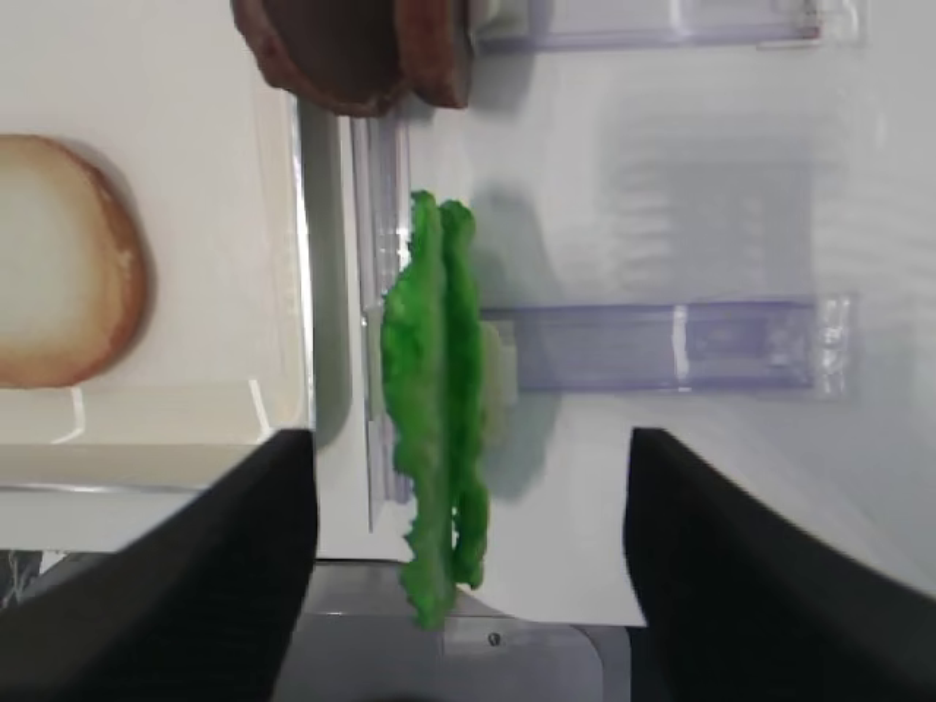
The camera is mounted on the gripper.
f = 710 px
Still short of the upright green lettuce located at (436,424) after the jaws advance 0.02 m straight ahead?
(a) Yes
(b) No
a
